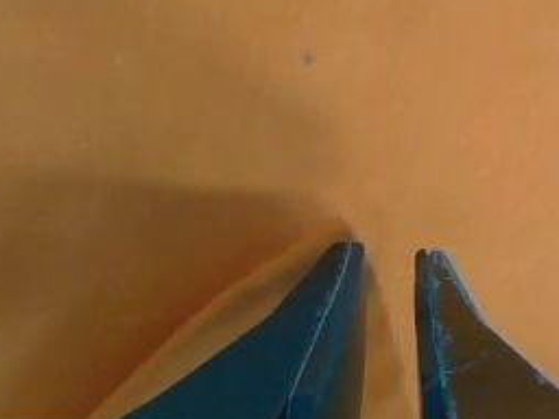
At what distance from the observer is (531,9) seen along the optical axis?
7.14 inches

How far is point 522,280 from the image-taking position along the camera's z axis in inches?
8.10

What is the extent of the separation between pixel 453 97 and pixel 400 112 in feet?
0.043

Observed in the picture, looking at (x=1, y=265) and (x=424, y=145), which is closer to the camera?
(x=1, y=265)

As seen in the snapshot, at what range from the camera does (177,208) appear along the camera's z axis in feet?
0.544

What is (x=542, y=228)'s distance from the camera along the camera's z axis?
20.3 centimetres

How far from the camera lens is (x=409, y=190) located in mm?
185

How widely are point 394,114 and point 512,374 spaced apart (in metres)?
0.096

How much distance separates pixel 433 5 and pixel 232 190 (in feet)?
0.183

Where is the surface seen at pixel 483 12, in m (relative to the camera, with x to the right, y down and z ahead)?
(0.044, -0.042, 0.177)

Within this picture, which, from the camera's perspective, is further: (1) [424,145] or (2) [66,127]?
(1) [424,145]

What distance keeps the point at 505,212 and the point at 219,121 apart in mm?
74

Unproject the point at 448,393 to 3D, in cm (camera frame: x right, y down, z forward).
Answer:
(1.7, 1.8, 8.4)

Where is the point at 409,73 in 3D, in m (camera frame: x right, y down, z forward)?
(0.027, -0.028, 0.175)

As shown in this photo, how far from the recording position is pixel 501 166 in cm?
19.2

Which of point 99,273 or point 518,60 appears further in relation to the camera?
point 518,60

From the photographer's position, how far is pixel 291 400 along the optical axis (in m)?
0.084

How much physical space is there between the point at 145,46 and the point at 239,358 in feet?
0.245

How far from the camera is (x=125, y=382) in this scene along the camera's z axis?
0.569 feet

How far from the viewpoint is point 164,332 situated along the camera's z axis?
0.568 feet

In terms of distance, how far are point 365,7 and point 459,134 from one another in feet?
0.123
